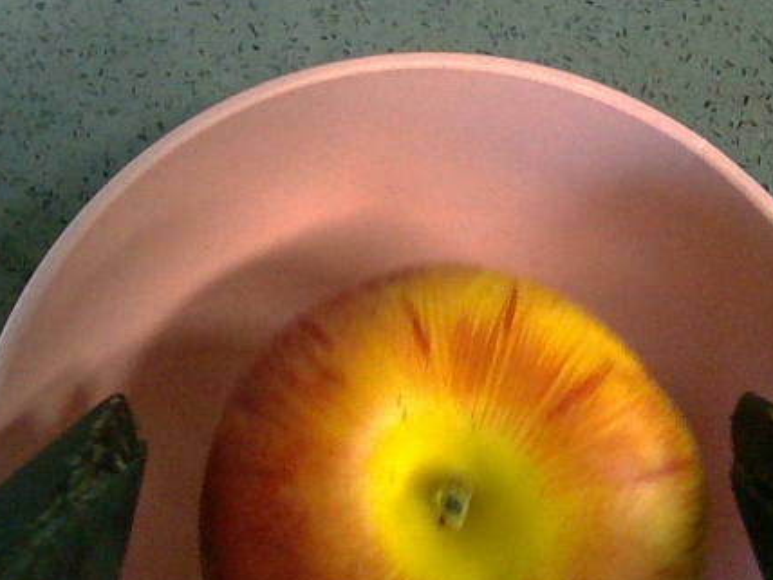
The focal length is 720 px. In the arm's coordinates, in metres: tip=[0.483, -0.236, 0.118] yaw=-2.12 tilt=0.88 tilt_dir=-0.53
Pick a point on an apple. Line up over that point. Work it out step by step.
Apple: pixel (457, 492)
Going straight down, the gripper lands at: (418, 404)
Gap right in the picture ≈ 0.003 m
Gap up in the picture ≈ -0.012 m
Picture right, in the arm's axes = (cos(yaw), sin(yaw)) = (cos(-2.12), sin(-2.12)) = (-0.522, -0.853)
Picture up, in the arm's axes = (-sin(yaw), cos(yaw)) = (0.853, -0.522)
Move = gap right * picture right + gap up * picture up = 0.003 * (-0.522, -0.853) + (-0.012) * (0.853, -0.522) = (-0.012, 0.004) m
Target = tip + move = (0.483, -0.236) + (-0.012, 0.004) = (0.471, -0.232) m
Distance to move = sqrt((-0.012)^2 + 0.004^2) = 0.013 m
Lined up to begin with (within 0.02 m)? 0.013 < 0.02, so yes
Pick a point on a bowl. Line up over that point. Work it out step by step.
Bowl: pixel (374, 170)
Going straight down, the gripper lands at: (418, 404)
Gap right in the picture ≈ -0.006 m
Gap up in the picture ≈ 0.044 m
Picture right, in the arm's axes = (cos(yaw), sin(yaw)) = (cos(-2.12), sin(-2.12)) = (-0.522, -0.853)
Picture up, in the arm's axes = (-sin(yaw), cos(yaw)) = (0.853, -0.522)
Move = gap right * picture right + gap up * picture up = -0.006 * (-0.522, -0.853) + 0.044 * (0.853, -0.522) = (0.041, -0.018) m
Target = tip + move = (0.483, -0.236) + (0.041, -0.018) = (0.524, -0.254) m
Distance to move = sqrt(0.041^2 + (-0.018)^2) = 0.045 m
Lined up to begin with (within 0.02 m)? 0.045 >= 0.02, so no
